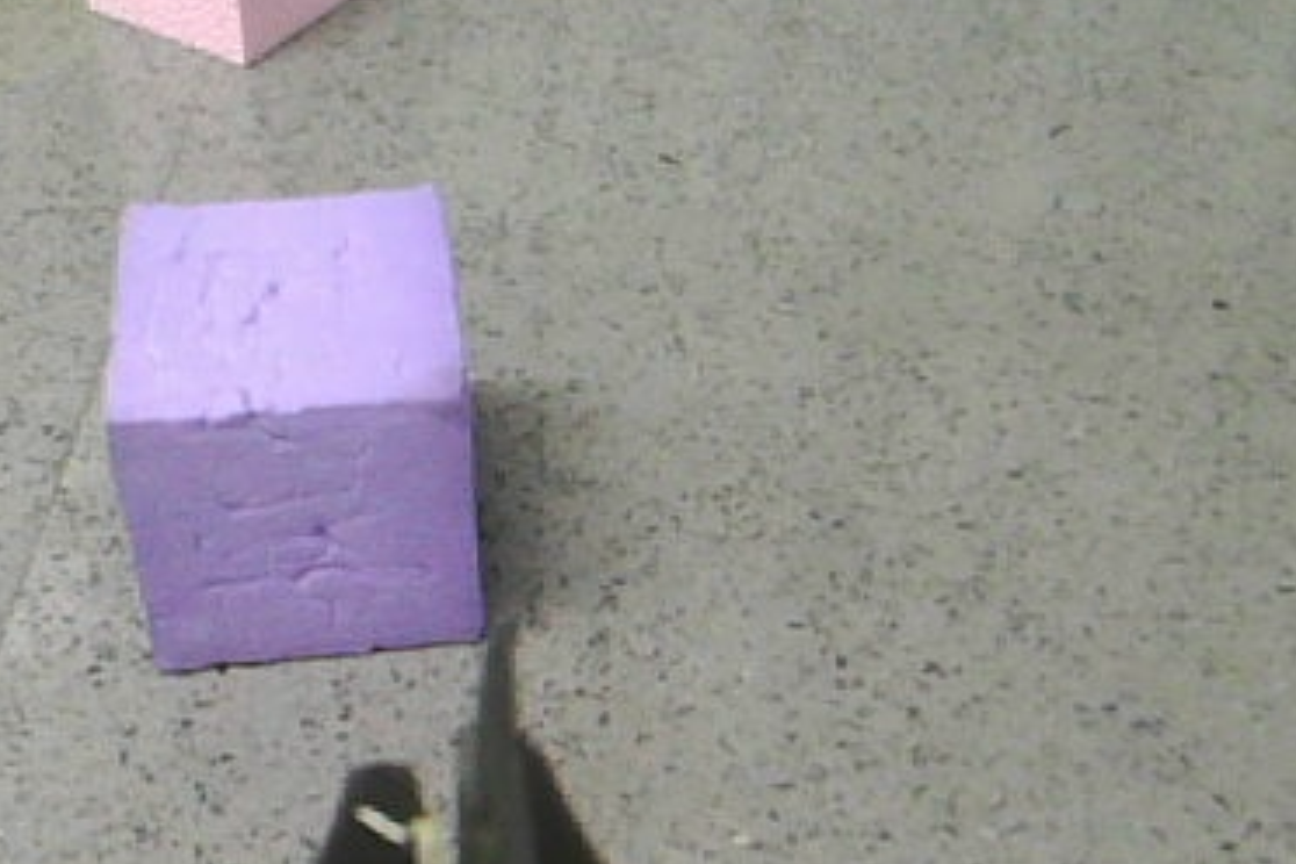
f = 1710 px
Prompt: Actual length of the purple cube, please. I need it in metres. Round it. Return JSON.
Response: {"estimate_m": 0.08}

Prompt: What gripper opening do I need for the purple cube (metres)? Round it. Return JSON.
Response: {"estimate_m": 0.06}

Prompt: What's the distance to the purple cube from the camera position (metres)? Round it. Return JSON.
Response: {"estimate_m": 0.27}

